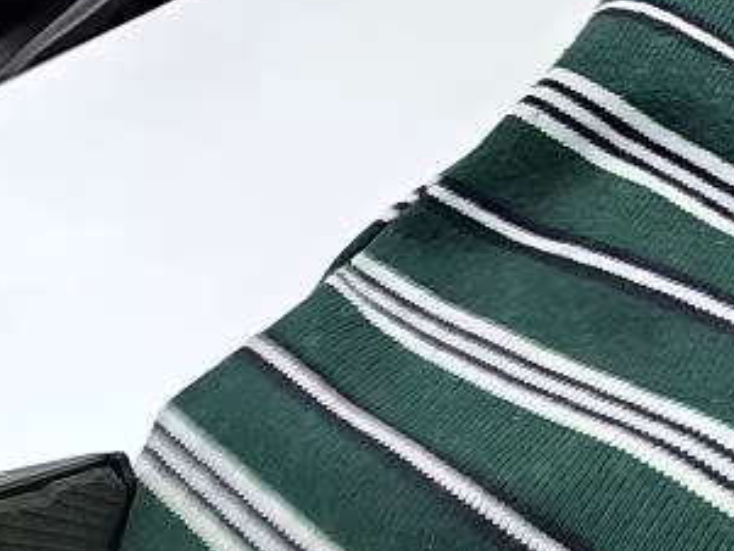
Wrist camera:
Along the camera's viewing axis, the spot at column 593, row 530 is 7.9 cm out.
The estimated depth of the spot at column 613, row 169 from the camera is 11.2 cm.
The segment joining the spot at column 691, row 340 and the spot at column 549, row 344 has a length of 1.8 cm.
The distance between the camera and the spot at column 425, row 444 comes out to 9.3 cm.
Measured point to point, the spot at column 349, row 408 and the spot at column 613, row 169 are 5.2 cm apart.
The distance of the spot at column 425, row 444 from the spot at column 532, row 281 is about 2.9 cm.
